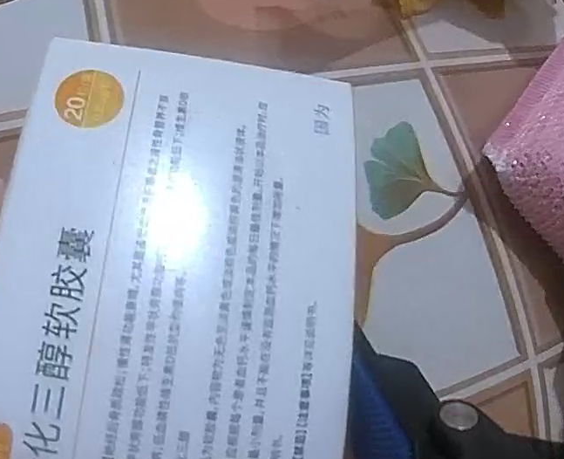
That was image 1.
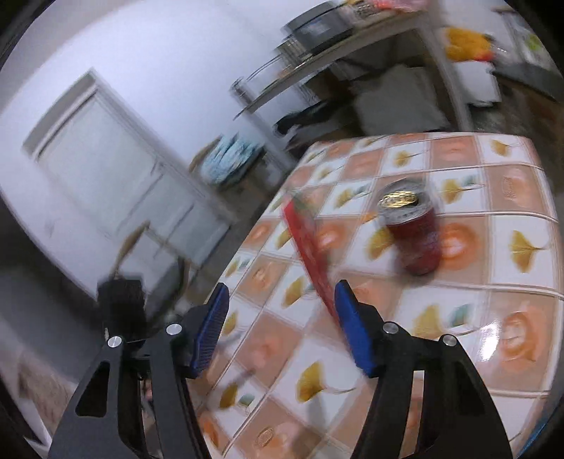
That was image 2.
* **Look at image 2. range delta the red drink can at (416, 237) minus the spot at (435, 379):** 11.7 cm
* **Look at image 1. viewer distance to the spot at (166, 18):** 15.6 cm
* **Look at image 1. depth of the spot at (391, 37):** 17.3 cm
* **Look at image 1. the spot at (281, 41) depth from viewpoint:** 16.2 cm
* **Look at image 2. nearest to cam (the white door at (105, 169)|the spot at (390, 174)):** The spot at (390, 174)
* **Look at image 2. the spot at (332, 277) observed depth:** 29.0 cm
